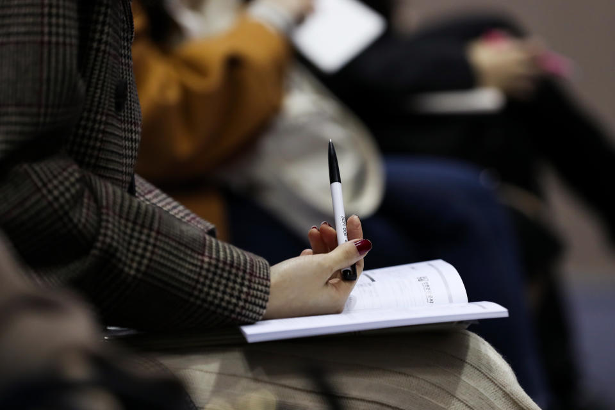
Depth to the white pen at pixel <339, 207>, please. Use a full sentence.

The distance from the camera to the white pen at pixel <339, 207> is 116.2 cm.

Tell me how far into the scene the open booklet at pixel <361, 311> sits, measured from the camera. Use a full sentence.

In camera coordinates, the open booklet at pixel <361, 311> has a depth of 111.8 cm.

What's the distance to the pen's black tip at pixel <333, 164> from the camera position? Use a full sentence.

The distance between the lens and the pen's black tip at pixel <333, 164> is 121.6 cm.

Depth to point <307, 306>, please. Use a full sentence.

The scene depth at point <307, 306> is 110.6 cm.

